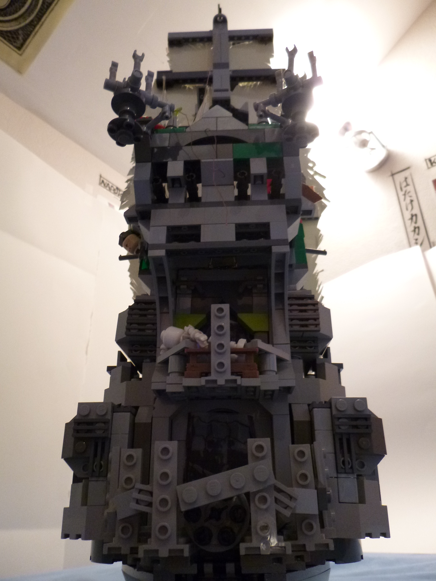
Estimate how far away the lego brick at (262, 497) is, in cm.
14.4
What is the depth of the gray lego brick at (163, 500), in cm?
14.5
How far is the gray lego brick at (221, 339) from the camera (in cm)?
17.8
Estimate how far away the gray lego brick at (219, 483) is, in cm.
14.1
